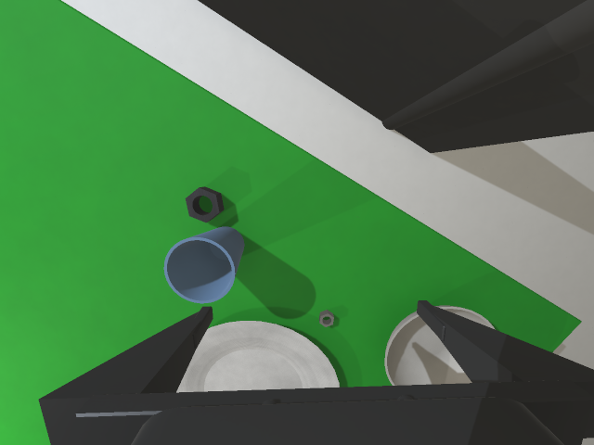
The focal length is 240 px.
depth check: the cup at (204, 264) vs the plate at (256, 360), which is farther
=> plate
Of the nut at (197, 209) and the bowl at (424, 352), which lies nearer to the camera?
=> nut
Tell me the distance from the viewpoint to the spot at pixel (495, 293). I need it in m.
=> 0.340
